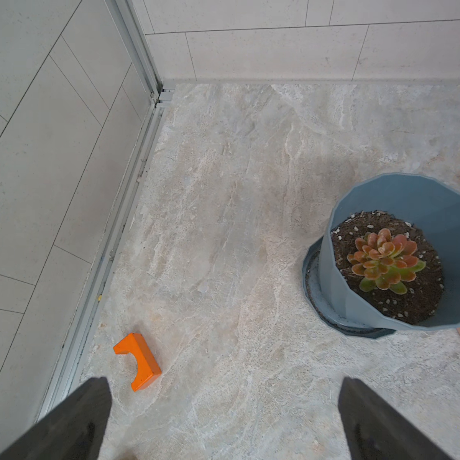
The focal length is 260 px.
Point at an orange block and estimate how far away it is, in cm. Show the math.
Pixel: (133, 344)
Opposite edges: (125, 337), (149, 384)
Apparent size = sqrt((149 - 125)^2 + (384 - 337)^2) = 53 px
Physical size: about 6.1 cm
Depth = focal length * physical size / apparent size = 260 * 6.1 / 53 = 29.9 cm
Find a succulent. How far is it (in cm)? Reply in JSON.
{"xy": [384, 261], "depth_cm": 24.8}
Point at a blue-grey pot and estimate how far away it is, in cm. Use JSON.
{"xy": [415, 197], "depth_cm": 26.6}
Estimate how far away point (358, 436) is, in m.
0.08
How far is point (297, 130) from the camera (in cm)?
43.9
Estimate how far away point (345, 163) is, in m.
0.40
